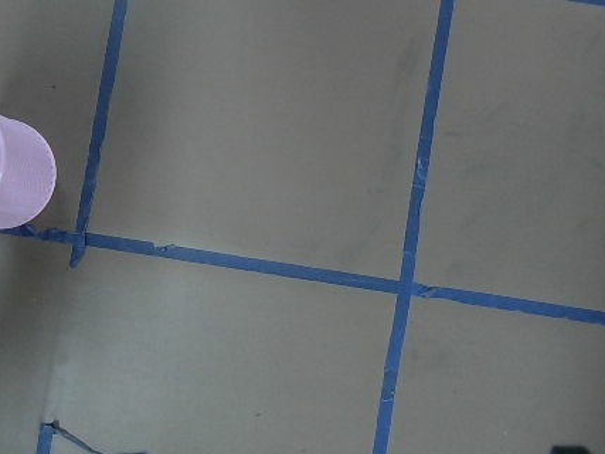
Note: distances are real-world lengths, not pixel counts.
How long would a straight line from the spot at pixel 109,30 to the spot at pixel 182,327 be?

approx. 229 millimeters

What's the spatial distance between the spot at pixel 149,270 and the spot at pixel 384,324?

approx. 181 millimeters

How far does the camera sit from the spot at pixel 182,327?

approx. 492 millimeters

Range to the spot at pixel 149,270?

approx. 492 millimeters

